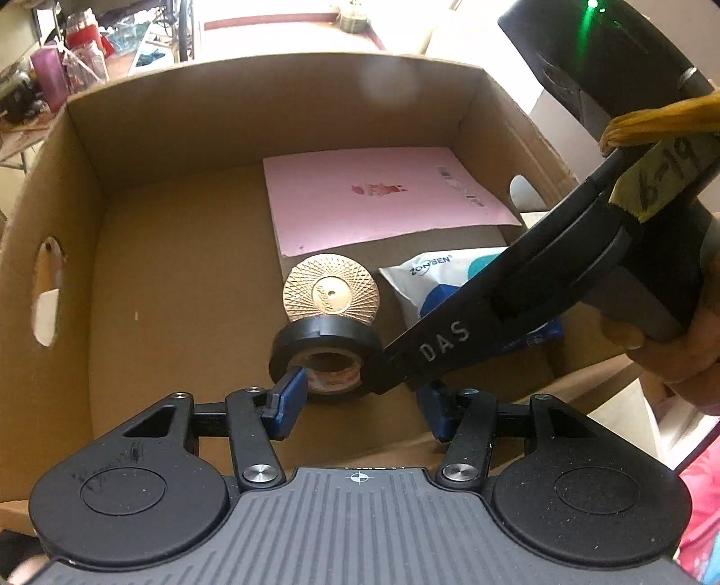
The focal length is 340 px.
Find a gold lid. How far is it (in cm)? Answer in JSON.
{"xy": [326, 283], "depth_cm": 19.5}
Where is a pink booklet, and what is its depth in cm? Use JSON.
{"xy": [328, 198], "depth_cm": 25.1}
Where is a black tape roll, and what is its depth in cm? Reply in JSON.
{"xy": [331, 346], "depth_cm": 14.9}
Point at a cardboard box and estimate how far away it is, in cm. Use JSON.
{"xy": [146, 183], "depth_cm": 24.6}
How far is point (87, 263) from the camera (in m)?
0.20
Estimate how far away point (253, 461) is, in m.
0.07
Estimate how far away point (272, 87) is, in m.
0.21
